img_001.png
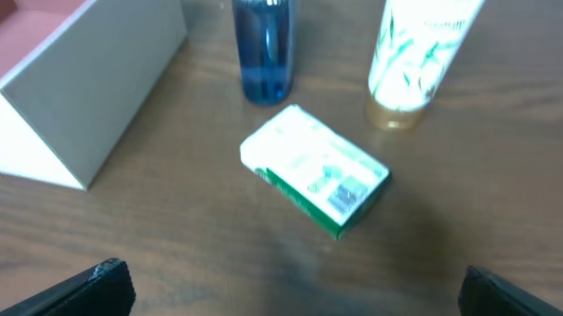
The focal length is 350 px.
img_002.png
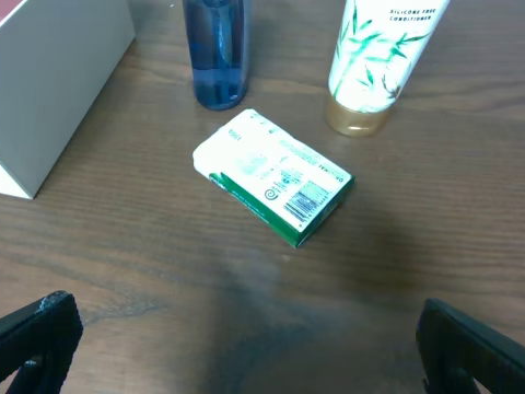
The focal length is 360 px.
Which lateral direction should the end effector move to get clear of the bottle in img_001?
left
